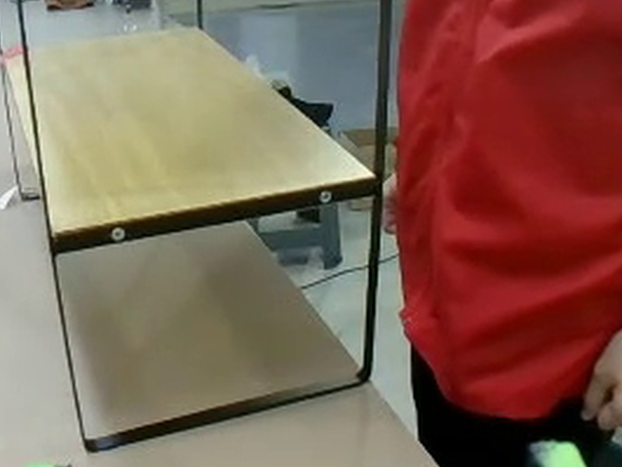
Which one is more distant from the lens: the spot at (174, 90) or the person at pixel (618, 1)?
the spot at (174, 90)
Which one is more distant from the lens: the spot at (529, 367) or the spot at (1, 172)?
the spot at (1, 172)
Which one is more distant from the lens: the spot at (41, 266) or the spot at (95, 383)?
the spot at (41, 266)
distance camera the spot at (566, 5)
53.0 centimeters
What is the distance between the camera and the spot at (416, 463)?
53.0 centimeters
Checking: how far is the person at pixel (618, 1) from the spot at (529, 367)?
29.2 centimeters
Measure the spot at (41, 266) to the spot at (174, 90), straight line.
20.7 centimeters
